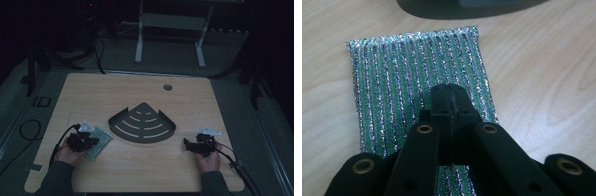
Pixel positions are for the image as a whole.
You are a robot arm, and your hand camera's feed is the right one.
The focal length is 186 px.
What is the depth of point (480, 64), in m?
0.137
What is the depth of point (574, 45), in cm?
14.8
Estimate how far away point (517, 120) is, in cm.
12.6
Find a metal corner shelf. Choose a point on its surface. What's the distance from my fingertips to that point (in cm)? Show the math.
Where the fingertips would meet: at (445, 97), depth: about 11.2 cm
Metal corner shelf: at (436, 4), depth: about 13.6 cm
Ahead = object depth - fingertip depth = 13.6 - 11.2 = 2.4 cm
Right of the fingertips: about -0.5 cm
Down from the fingertips: about -6.8 cm
Straight-line distance = sqrt(ahead^2 + right^2 + down^2) = sqrt(2.4^2 + (-0.5)^2 + (-6.8)^2) = 7.2 cm
